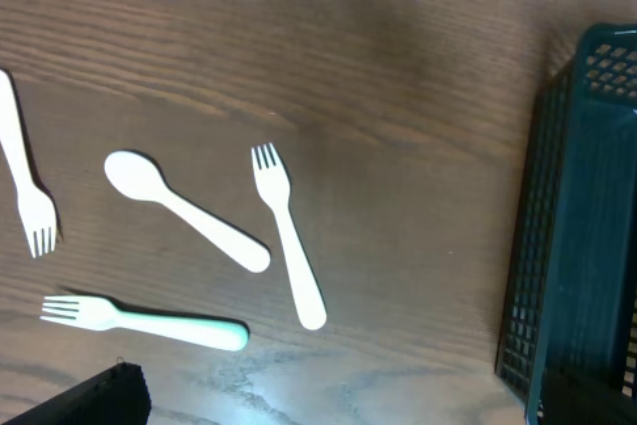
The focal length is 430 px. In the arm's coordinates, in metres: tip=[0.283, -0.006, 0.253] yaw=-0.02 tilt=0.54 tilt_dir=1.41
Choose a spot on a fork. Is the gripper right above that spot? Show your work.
Fork: at (36, 205)
Where the gripper would land: (312, 301)
Gap right in the picture ≈ -0.227 m
Gap up in the picture ≈ 0.077 m
Picture right, in the arm's axes = (cos(yaw), sin(yaw)) = (cos(-0.02), sin(-0.02)) = (1.000, -0.020)
Picture up, in the arm's axes = (-sin(yaw), cos(yaw)) = (0.020, 1.000)
Move = gap right · picture right + gap up · picture up = -0.227 · (1.000, -0.020) + 0.077 · (0.020, 1.000) = (-0.225, 0.082) m
Target = tip + move = (0.283, -0.006) + (-0.225, 0.082) = (0.058, 0.076) m
Length of the move = √((-0.225)² + 0.082²) = 0.239 m
Lined up (within 0.02 m)? 0.239 ≥ 0.02, so no
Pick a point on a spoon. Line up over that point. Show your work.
Spoon: at (134, 175)
Where the gripper would land: (312, 301)
Gap right in the picture ≈ -0.148 m
Gap up in the picture ≈ 0.103 m
Picture right, in the arm's axes = (cos(yaw), sin(yaw)) = (cos(-0.02), sin(-0.02)) = (1.000, -0.020)
Picture up, in the arm's axes = (-sin(yaw), cos(yaw)) = (0.020, 1.000)
Move = gap right · picture right + gap up · picture up = -0.148 · (1.000, -0.020) + 0.103 · (0.020, 1.000) = (-0.146, 0.106) m
Target = tip + move = (0.283, -0.006) + (-0.146, 0.106) = (0.137, 0.100) m
Length of the move = √((-0.146)² + 0.106²) = 0.180 m
Lined up to begin with (within 0.02 m)? 0.180 ≥ 0.02, so no
